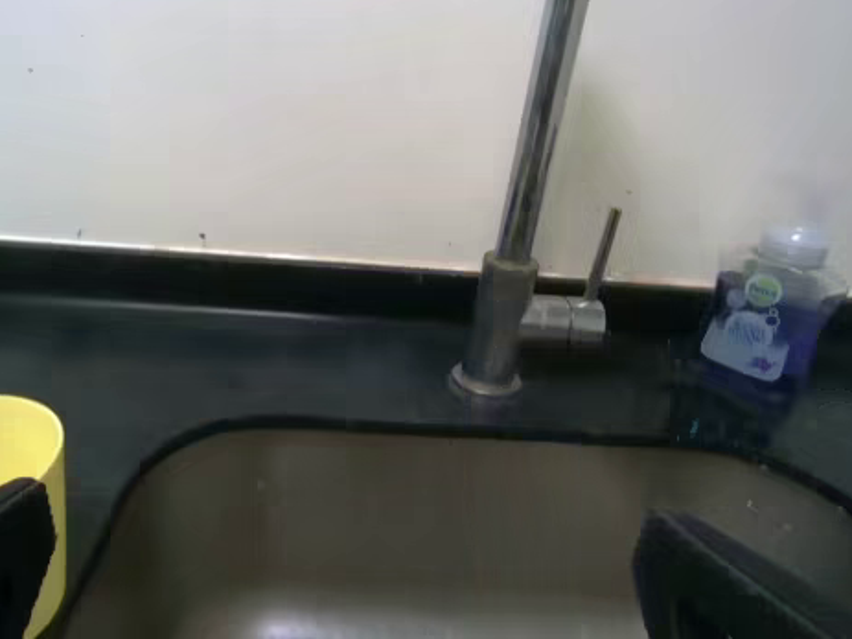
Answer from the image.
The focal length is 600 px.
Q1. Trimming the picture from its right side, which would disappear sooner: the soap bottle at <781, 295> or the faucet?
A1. the soap bottle

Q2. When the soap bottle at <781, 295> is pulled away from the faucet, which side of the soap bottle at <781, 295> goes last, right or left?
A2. left

